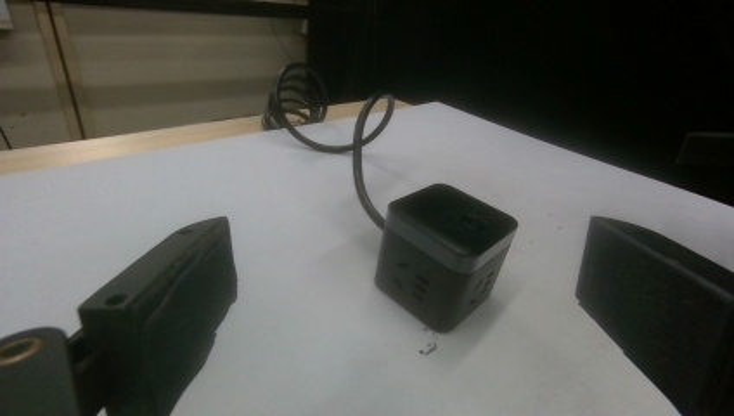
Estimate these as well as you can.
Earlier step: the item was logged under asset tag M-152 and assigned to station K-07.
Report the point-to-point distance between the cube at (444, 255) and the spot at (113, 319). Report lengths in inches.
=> 6.1 inches
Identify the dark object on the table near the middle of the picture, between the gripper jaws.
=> It is a black power strip with outlets on its sides and a cord attached.
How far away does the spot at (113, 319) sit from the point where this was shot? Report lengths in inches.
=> 2.1 inches
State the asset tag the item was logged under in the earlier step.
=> The item was logged under asset tag M-152.
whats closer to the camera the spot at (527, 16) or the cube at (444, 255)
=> The cube at (444, 255)
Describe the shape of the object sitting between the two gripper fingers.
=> It is a cube with rounded edges.
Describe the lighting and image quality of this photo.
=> Dim and slightly grainy, with soft focus.
